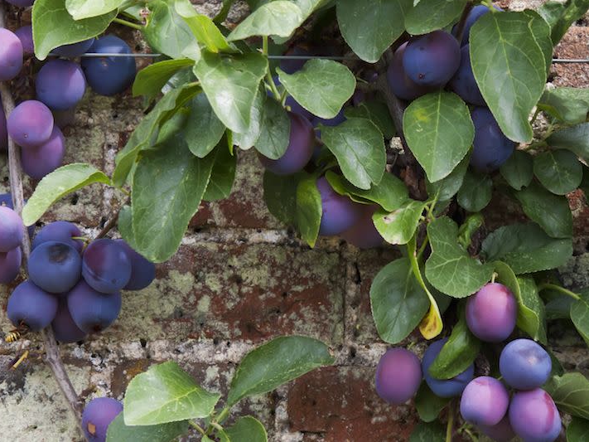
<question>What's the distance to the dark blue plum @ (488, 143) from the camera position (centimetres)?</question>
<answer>98 cm.</answer>
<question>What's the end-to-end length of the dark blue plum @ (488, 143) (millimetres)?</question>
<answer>42 mm.</answer>
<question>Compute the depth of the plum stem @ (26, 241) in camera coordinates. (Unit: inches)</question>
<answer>41 in.</answer>
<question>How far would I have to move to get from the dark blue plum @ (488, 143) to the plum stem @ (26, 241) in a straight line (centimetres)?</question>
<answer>32 cm.</answer>
